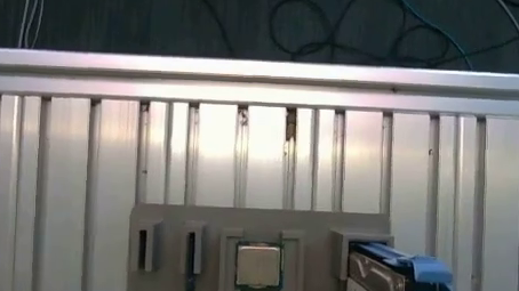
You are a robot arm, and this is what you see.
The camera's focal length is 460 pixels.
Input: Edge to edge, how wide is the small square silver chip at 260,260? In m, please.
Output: 0.033 m
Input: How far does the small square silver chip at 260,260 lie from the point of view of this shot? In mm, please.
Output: 347 mm
